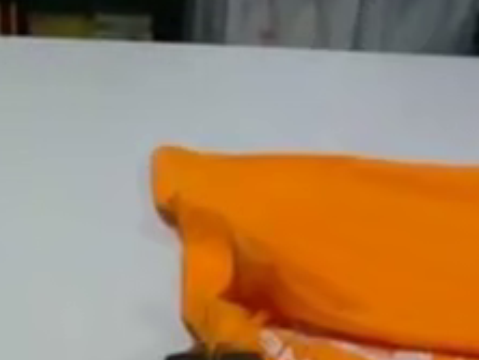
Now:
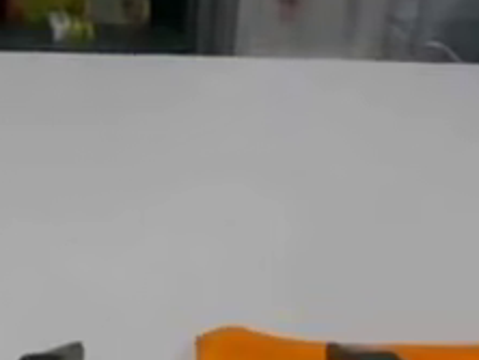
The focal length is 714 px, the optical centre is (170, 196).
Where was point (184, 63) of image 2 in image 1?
[161, 47]
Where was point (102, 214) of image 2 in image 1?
[103, 113]
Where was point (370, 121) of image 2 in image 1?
[277, 78]
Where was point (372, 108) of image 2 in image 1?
[281, 72]
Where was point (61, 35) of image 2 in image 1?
hidden
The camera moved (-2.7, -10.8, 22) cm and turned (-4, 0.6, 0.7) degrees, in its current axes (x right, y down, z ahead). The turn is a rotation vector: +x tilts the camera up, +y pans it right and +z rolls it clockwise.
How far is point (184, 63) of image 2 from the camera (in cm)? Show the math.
Same point in image 1: (161, 47)
Lens distortion: small
Without the rotation = (161, 47) rotated by (4, -0.6, -0.7) degrees = (151, -6)
Disparity in y = -6 - 63 = -69 px
Pixels from centre = -6 - 196 = -202 px
Depth = (focal length * move down - pixels from centre * move ahead) / disparity = (714 * (-10.8) - (-202) * 22) / (-69) = (-7711.2 - (-4444)) / (-69) = -3267.2 / (-69) = 47.4 cm
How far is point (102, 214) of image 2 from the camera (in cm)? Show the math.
Same point in image 1: (103, 113)
Lens distortion: small
Without the rotation = (103, 113) rotated by (4, -0.6, -0.7) degrees = (93, 63)
Disparity in y = 63 - 214 = -151 px
Pixels from centre = 63 - 196 = -133 px
Depth = (focal length * move down - pixels from centre * move ahead) / disparity = (714 * (-10.8) - (-133) * 22) / (-151) = (-7711.2 - (-2926)) / (-151) = -4785.2 / (-151) = 31.7 cm
